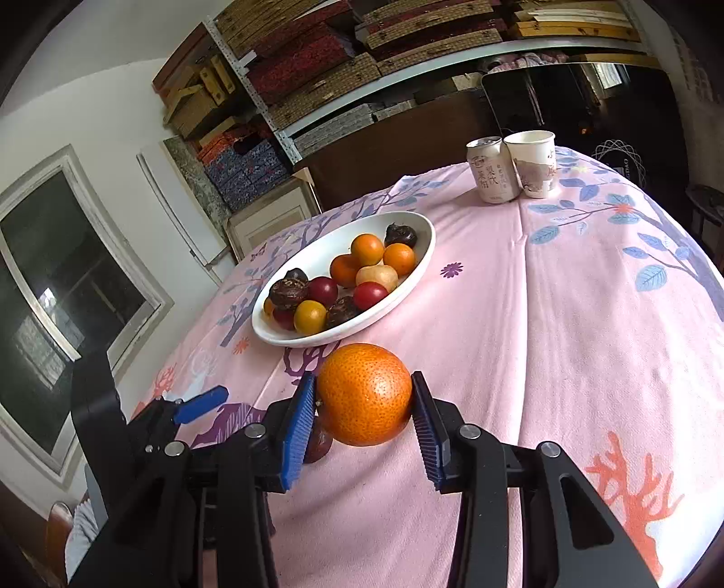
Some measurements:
[request] Check whether the spot at pixel (487, 421) lies at a greater depth than the spot at pixel (201, 140).
[reply] no
[request] Tell me if the spot at pixel (364, 367) is beyond 0.08 meters from the camera.
[reply] yes
[request] Seen from the camera, which is farther off, the spot at pixel (502, 298) or the spot at pixel (546, 134)?
[reply] spot at pixel (546, 134)
[request] Quick one: depth of the spot at pixel (415, 399) in meters? Leave out the unit.
[reply] 0.106
[request] how far apart the spot at pixel (364, 367) and the spot at pixel (546, 134)
I need it in meters. Leave out the unit.
[reply] 0.392
